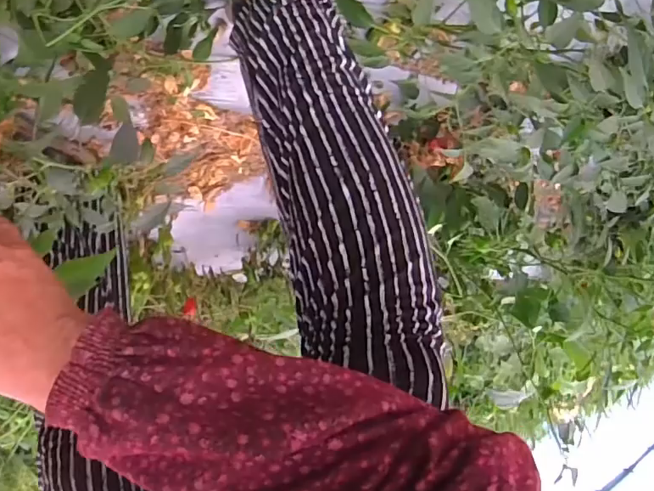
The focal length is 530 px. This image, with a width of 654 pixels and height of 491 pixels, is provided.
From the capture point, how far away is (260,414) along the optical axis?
0.219 meters

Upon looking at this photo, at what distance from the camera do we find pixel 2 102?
13.05 inches

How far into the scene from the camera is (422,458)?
0.713 feet

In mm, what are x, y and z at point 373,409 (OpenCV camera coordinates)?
(25, 75, 237)

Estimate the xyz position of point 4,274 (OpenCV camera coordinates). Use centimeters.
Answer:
(-16.3, 1.7, 23.1)

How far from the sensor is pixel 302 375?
9.75 inches

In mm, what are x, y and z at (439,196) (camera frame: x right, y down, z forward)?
(156, -63, 703)

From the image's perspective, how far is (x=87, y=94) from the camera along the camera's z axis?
0.441 metres

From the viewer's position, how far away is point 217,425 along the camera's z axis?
21.0cm

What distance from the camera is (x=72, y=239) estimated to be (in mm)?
539

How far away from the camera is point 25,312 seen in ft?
0.752

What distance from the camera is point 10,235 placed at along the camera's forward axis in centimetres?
25.5
